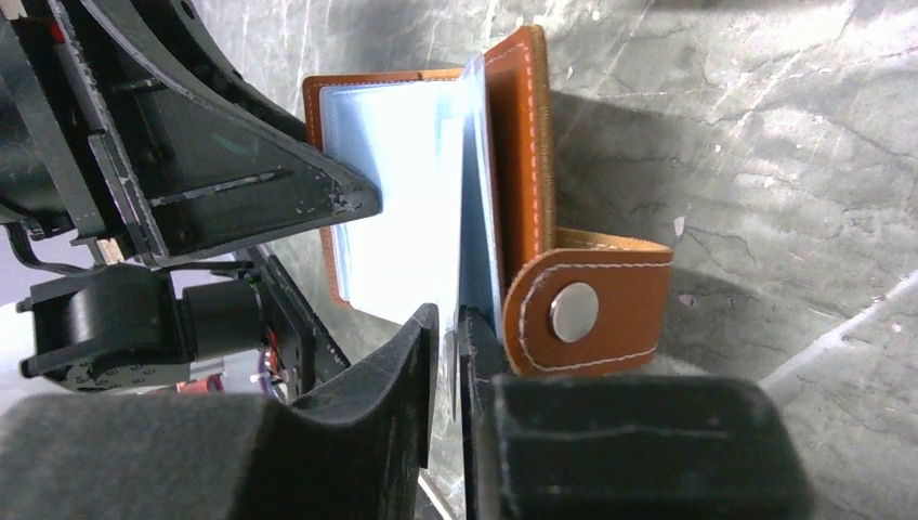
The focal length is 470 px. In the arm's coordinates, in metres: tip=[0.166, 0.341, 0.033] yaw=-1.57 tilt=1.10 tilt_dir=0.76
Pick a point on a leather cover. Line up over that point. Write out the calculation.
Leather cover: at (623, 264)
Where the gripper would land: (510, 304)
Offset right in the picture: about 0.060 m
Offset up in the picture: about 0.025 m
Picture right, in the arm's axes = (cos(yaw), sin(yaw)) = (cos(-1.57), sin(-1.57)) = (0.001, -1.000)
Picture up, in the arm's axes = (-sin(yaw), cos(yaw)) = (1.000, 0.001)
Move = offset right * picture right + offset up * picture up = 0.060 * (0.001, -1.000) + 0.025 * (1.000, 0.001) = (0.025, -0.060) m
Target = tip + move = (0.166, 0.341) + (0.025, -0.060) = (0.191, 0.281) m
Length of the move = sqrt(0.025^2 + (-0.060)^2) = 0.065 m
Already lined up (within 0.02 m)? 0.065 >= 0.02, so no
